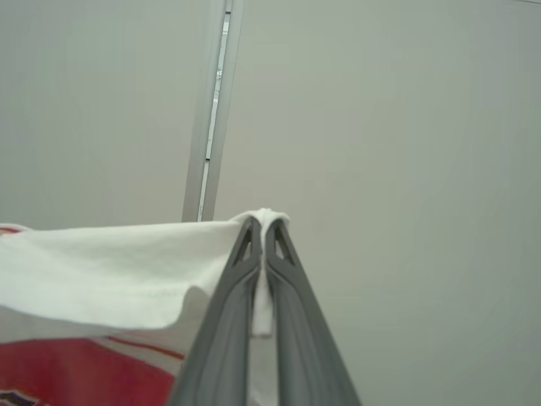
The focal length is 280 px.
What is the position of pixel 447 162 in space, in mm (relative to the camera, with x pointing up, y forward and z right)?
(75, 526, 326)

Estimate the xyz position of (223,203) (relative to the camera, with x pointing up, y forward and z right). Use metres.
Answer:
(-0.001, 0.544, -0.093)

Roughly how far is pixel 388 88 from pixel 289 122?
19.4 cm

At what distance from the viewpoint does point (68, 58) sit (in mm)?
536

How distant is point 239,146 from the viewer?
53.0 centimetres

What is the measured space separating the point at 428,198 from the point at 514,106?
22.1cm

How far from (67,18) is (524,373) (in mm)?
1159

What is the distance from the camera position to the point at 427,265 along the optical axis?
54.0 centimetres

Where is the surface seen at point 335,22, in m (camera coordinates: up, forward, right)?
(0.332, 0.512, 0.119)

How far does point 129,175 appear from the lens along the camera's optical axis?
54.5 centimetres

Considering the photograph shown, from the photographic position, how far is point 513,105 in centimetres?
50.9

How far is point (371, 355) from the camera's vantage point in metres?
0.549

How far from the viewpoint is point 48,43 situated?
53.4cm

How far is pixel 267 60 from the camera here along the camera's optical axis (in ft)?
1.714

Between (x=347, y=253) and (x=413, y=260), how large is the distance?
12.4 centimetres

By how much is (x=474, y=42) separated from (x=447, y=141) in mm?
181

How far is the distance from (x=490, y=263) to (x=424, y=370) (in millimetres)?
240

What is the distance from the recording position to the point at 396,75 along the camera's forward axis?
20.59 inches
